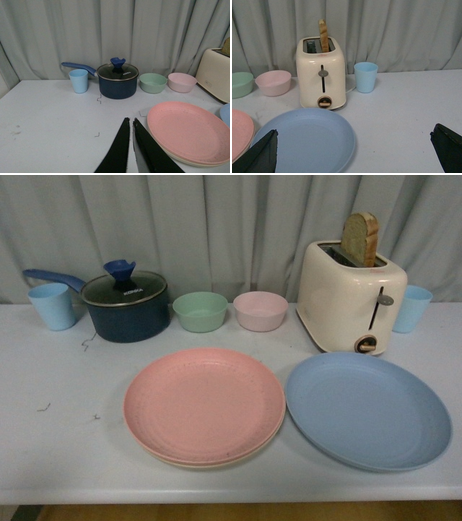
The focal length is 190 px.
The horizontal offset in the image from the tool tip to the blue plate at pixel column 306, row 145 is 7 cm to the left.
The axial distance from the jaws to the blue plate at pixel column 306, row 145 is 23 cm.
